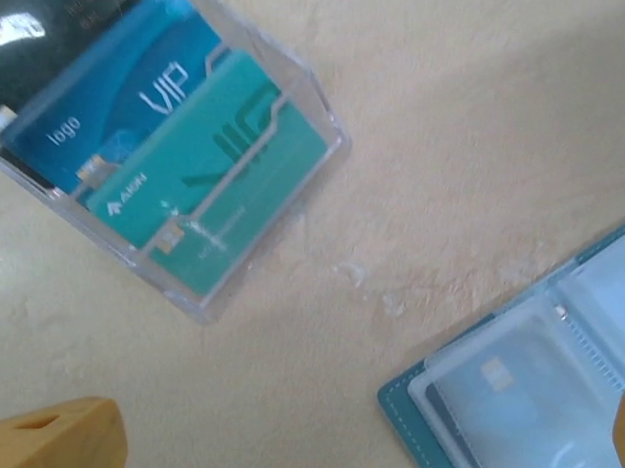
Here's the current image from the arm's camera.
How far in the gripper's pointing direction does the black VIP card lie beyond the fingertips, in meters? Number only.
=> 0.136
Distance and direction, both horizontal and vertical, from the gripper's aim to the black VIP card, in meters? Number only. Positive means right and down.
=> -0.119, -0.066
